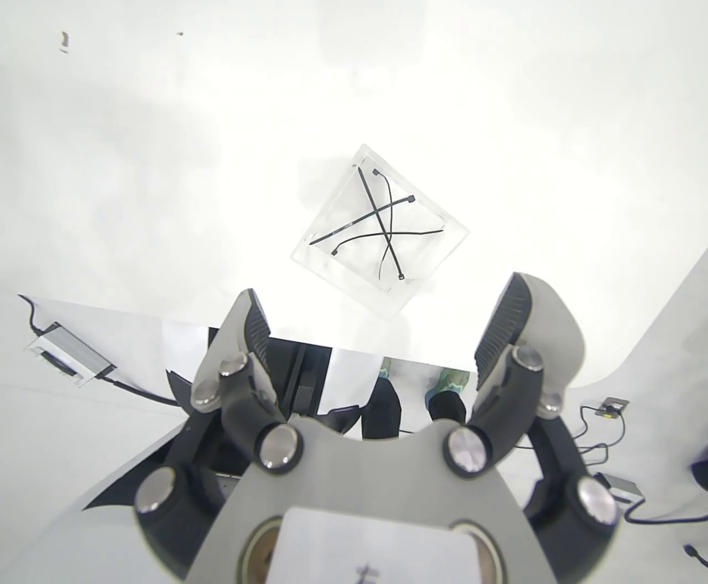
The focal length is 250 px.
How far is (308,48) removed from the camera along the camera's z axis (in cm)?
16.7

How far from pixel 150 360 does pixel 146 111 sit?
1.32 meters

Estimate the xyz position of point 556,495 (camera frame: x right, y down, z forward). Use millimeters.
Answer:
(46, 57, 63)

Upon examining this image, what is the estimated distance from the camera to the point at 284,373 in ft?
2.15

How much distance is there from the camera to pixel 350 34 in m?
0.16

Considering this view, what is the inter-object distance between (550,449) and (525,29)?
0.772ft

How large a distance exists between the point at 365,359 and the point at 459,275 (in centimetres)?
52.5

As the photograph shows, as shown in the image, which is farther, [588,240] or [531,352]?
[588,240]

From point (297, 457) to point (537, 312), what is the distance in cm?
8.4

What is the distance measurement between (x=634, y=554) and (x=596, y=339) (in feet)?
9.53

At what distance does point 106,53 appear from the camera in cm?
16.7

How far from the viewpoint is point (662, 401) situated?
47.25 inches

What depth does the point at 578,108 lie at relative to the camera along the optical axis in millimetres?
179

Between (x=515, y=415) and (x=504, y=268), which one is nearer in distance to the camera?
(x=515, y=415)

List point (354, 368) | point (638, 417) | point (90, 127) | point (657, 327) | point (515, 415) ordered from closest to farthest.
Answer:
point (515, 415) < point (90, 127) < point (354, 368) < point (657, 327) < point (638, 417)

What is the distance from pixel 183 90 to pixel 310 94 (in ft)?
0.29

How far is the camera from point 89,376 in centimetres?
103.4

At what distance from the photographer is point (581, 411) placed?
1227 mm

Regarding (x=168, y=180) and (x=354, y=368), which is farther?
(x=354, y=368)

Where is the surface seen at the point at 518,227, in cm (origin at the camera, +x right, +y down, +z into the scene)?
(12.3, -4.0, 21.2)

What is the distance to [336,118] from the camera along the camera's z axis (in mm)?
182

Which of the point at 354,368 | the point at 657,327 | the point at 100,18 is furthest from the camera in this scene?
the point at 657,327

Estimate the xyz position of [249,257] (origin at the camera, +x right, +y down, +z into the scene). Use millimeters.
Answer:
(-114, -14, 222)
